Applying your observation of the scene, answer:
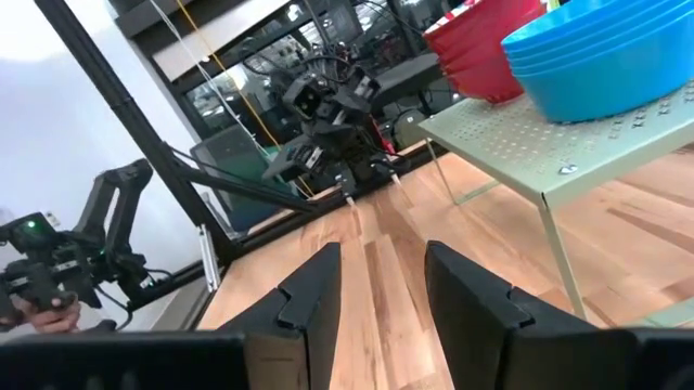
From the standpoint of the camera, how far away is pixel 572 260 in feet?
1.076

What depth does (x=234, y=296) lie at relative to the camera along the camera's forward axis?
2.065 feet

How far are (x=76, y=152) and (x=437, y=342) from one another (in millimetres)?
3125

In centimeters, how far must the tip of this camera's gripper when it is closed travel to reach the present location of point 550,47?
19.9

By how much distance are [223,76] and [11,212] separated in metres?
2.044

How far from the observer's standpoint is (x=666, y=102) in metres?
0.220

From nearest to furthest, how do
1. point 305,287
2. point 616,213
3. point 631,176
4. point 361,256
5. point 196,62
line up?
1. point 305,287
2. point 616,213
3. point 631,176
4. point 361,256
5. point 196,62

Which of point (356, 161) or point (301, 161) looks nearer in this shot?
point (301, 161)

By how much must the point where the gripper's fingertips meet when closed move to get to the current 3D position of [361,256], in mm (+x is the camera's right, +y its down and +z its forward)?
(4, 74, 424)

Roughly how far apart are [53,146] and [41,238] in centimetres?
231.1

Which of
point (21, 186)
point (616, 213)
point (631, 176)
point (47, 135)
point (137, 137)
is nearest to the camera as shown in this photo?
point (616, 213)

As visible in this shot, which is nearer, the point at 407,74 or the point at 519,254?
the point at 519,254

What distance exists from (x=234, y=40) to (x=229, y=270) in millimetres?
3276

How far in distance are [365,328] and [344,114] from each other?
325 millimetres

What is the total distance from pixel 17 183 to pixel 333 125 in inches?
107.62

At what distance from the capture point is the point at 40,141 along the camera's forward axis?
7.894ft

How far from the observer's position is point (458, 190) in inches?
22.55

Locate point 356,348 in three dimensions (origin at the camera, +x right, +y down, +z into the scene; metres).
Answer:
(0.004, 0.159, 0.363)

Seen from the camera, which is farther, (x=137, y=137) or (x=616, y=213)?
(x=137, y=137)

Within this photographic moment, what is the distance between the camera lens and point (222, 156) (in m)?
2.778

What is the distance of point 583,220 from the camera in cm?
36.6

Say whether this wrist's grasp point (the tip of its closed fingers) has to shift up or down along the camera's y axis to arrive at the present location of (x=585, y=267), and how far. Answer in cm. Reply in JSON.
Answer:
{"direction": "down", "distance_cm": 4.6}

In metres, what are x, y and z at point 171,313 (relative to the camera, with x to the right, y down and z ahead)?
(-0.379, 0.249, 0.732)

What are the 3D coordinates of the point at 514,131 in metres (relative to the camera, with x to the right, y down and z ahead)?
(0.140, -0.055, 0.301)

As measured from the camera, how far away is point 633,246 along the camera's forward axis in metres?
0.307

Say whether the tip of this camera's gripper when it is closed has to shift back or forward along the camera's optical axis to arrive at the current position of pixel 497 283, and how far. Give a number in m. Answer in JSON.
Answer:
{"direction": "back", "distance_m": 0.034}

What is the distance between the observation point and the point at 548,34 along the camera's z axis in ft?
0.722
